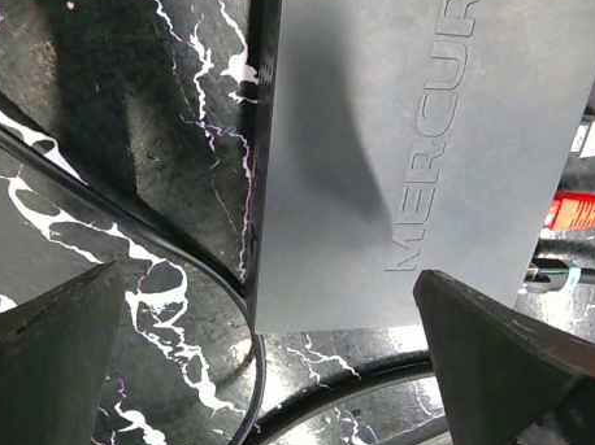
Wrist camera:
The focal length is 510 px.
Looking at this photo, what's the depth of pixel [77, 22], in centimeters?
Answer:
14.0 cm
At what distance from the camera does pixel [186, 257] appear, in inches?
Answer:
7.1 in
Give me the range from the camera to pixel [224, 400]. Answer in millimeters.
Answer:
220 mm
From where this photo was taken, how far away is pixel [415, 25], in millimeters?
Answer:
136 mm
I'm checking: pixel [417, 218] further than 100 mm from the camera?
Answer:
yes
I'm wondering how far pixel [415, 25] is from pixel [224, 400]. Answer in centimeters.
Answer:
16.8 cm
